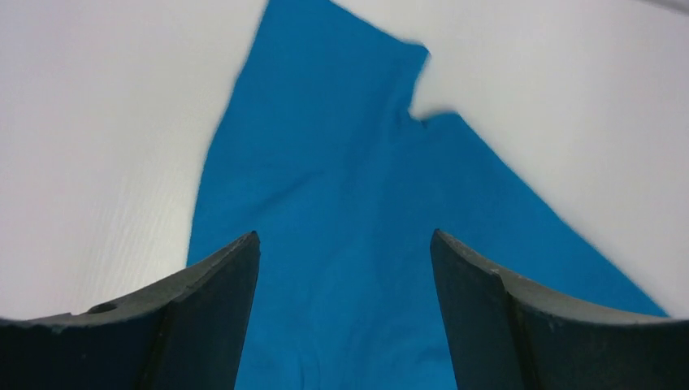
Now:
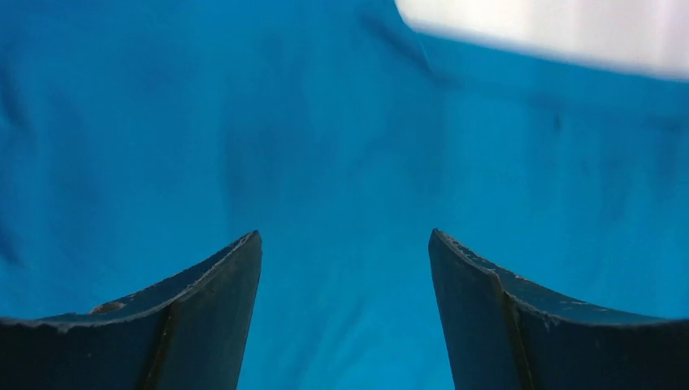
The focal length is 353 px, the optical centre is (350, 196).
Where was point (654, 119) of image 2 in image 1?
out of view
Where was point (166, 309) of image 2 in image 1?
on the gripper
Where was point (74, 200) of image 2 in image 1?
[291, 196]
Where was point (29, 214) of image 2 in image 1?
[267, 198]
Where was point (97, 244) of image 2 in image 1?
[294, 225]
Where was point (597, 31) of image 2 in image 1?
[657, 168]
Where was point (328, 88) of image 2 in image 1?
[451, 167]
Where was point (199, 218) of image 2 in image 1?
[353, 226]
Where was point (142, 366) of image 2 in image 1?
on the gripper
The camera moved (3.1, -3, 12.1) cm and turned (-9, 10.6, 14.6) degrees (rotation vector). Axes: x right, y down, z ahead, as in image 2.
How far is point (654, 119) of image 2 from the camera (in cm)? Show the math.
Match in image 1: out of view, so can't triangulate
Estimated depth ≈ 27.9 cm
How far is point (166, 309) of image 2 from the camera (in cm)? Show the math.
Match in image 1: it moves with the camera, so can't triangulate
Estimated depth ≈ 7.3 cm
